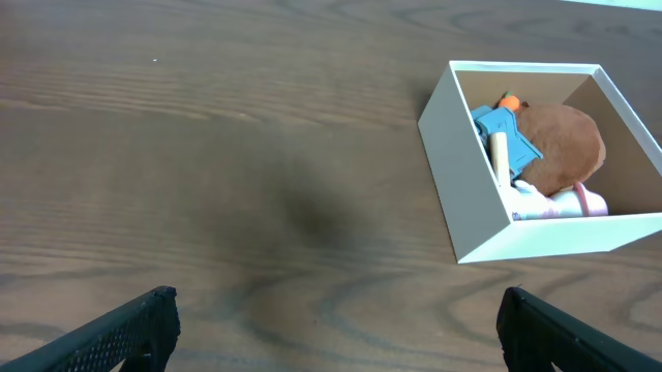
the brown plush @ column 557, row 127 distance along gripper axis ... 26.4 cm.
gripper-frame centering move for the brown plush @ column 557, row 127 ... 23.0 cm right; 2.4 cm down.
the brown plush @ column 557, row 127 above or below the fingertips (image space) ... Above.
